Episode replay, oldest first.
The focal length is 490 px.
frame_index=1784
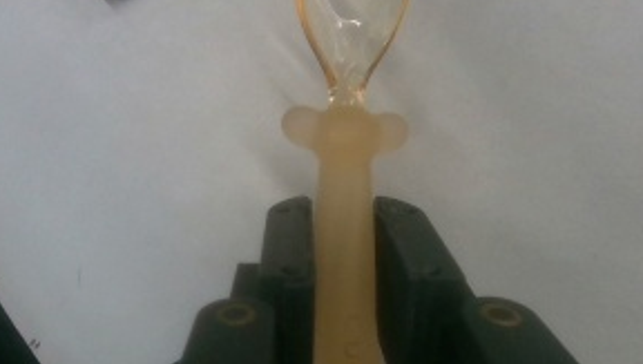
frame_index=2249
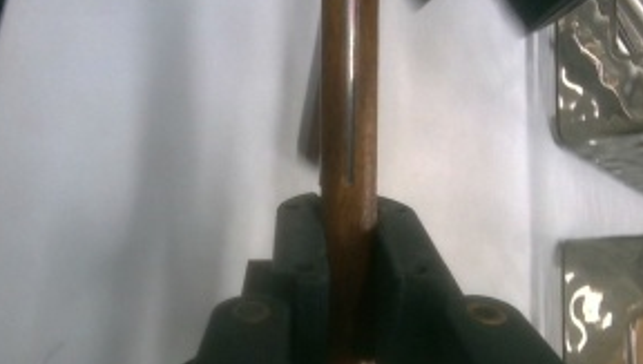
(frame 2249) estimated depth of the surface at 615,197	30.3 cm.
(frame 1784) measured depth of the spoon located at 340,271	8.4 cm.
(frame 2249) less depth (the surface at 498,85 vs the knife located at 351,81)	The knife located at 351,81.
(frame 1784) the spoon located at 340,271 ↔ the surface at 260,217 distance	5.0 cm.
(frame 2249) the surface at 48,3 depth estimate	10.6 cm.
